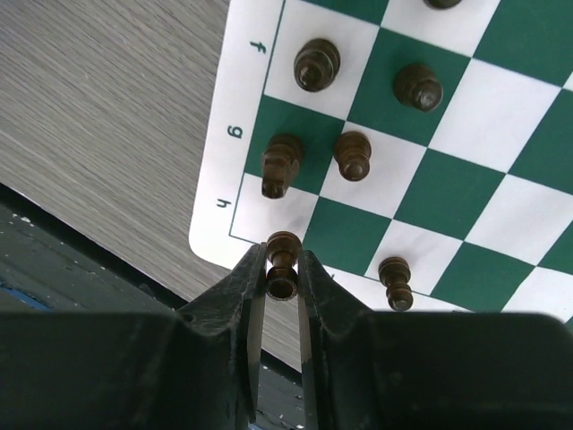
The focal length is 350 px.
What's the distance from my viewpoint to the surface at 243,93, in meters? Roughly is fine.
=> roughly 0.15 meters
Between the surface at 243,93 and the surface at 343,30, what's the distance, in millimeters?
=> roughly 47 millimeters
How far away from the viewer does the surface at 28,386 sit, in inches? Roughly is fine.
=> roughly 1 inch
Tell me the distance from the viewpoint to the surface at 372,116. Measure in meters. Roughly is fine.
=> roughly 0.15 meters
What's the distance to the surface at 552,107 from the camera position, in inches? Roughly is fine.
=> roughly 5 inches
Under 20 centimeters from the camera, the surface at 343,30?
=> yes
